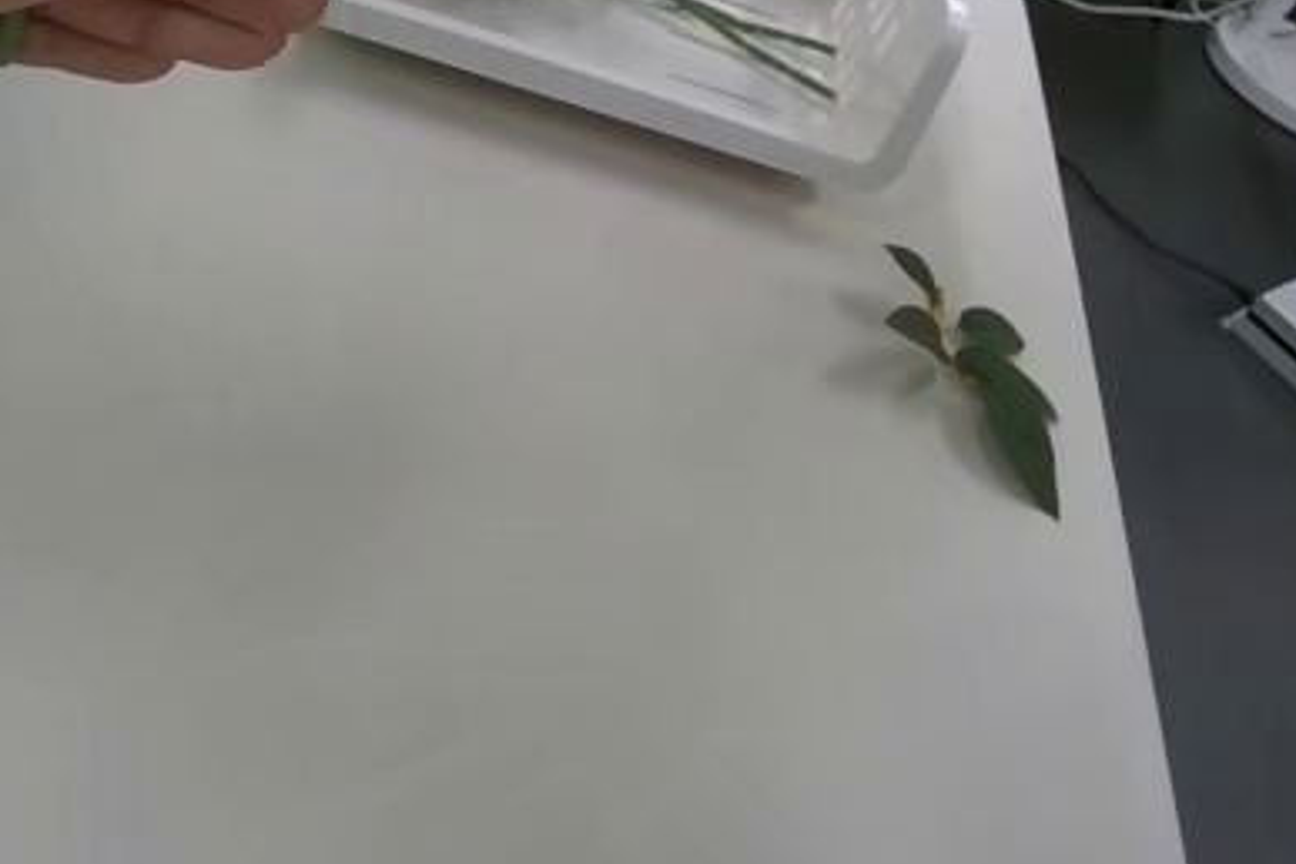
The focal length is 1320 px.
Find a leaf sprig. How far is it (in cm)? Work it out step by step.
Pixel: (982, 349)
Edges: (888, 250), (1052, 449)
Size in the image = sqrt((1052 - 888)^2 + (449 - 250)^2) = 258 px
Real size ≈ 13.9 cm
Depth = focal length * real size / size in the image = 1320 * 13.9 / 258 = 71.1 cm
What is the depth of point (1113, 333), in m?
2.081
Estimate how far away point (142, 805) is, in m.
0.412
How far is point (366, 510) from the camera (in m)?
0.512
